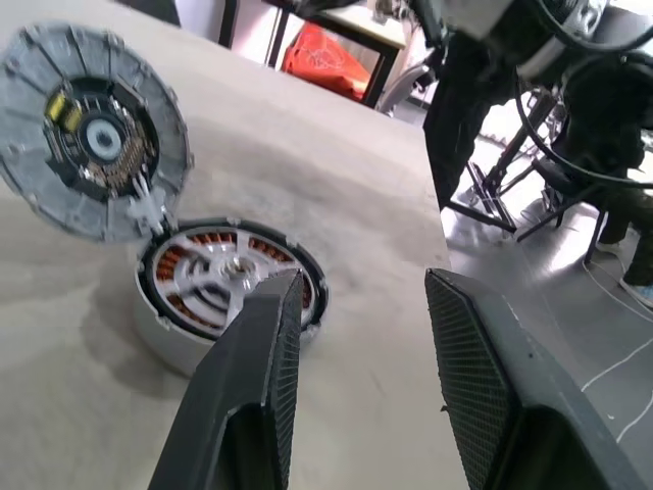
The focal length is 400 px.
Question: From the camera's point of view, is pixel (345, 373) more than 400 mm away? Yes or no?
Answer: No.

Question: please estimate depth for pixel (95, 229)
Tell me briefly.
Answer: That's 165 mm.

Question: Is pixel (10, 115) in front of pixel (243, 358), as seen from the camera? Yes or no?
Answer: No.

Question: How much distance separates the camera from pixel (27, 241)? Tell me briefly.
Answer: That's 204 mm.

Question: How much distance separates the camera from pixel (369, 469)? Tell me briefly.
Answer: About 176 mm from the camera.

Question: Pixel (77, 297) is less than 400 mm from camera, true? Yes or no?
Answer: Yes.

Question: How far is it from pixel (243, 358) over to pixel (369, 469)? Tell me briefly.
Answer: I'd say 139 mm.

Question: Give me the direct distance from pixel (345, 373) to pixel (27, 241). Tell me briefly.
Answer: Looks like 180 mm.

